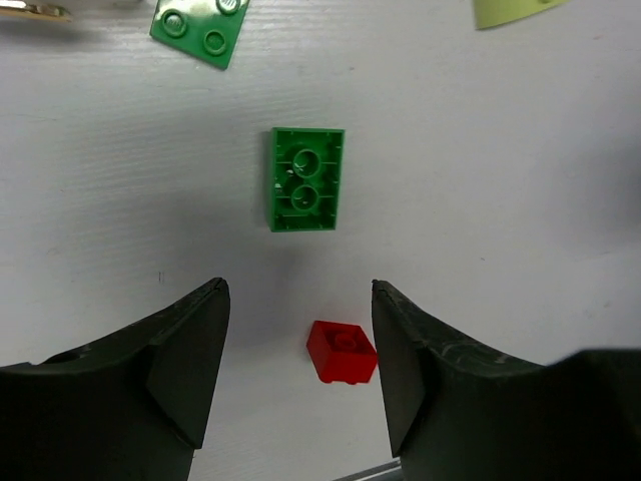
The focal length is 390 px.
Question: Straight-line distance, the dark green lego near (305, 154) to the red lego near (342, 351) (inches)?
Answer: 4.3

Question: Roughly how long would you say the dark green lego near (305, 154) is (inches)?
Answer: 1.8

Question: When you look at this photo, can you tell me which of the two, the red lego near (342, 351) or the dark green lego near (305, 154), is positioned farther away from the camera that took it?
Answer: red lego

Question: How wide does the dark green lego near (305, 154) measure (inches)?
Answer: 1.3

